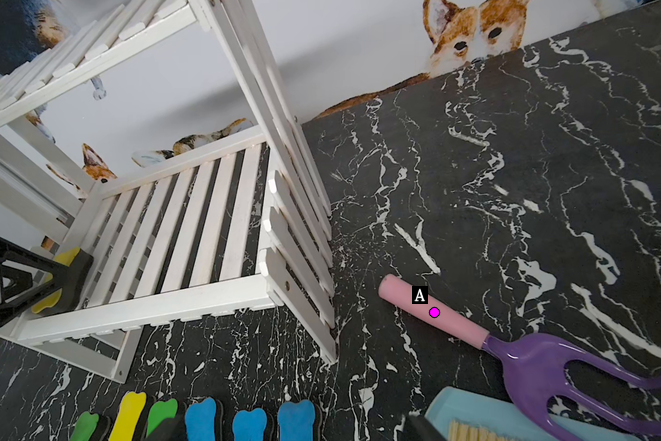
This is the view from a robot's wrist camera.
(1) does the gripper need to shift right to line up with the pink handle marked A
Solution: yes
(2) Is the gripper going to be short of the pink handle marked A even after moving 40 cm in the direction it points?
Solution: no
